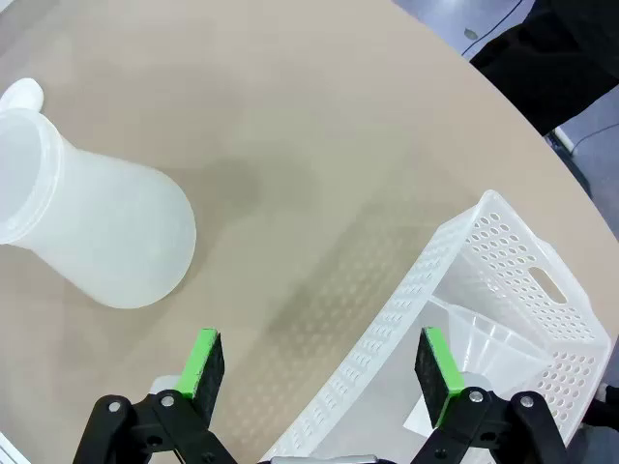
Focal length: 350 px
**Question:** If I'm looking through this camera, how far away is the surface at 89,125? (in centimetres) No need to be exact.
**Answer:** 25

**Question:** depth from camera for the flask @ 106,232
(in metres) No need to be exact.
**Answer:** 0.13

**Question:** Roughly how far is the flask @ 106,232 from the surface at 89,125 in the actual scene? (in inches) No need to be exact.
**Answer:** 7

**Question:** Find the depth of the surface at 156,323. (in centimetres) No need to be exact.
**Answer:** 24

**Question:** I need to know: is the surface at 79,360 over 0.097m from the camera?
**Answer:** Yes.

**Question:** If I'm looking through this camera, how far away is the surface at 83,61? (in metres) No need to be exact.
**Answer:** 0.25

